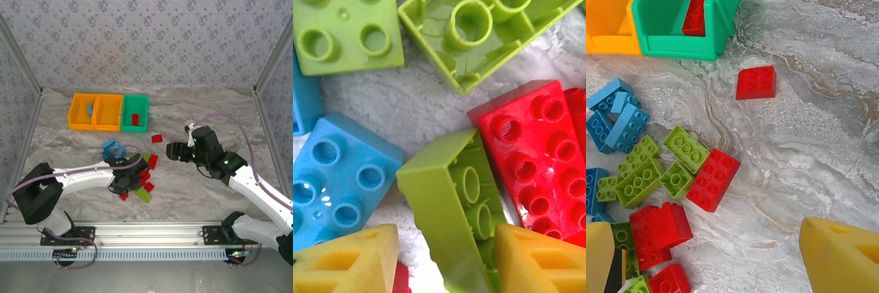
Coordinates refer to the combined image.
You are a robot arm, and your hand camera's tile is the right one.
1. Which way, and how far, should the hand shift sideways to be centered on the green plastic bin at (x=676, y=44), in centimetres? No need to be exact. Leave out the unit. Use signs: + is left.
3
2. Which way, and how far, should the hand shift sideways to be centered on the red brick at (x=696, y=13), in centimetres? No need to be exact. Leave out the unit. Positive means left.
1
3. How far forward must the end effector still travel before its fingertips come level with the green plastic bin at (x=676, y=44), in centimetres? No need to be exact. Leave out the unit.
29
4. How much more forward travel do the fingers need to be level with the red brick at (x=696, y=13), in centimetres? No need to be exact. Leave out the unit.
33
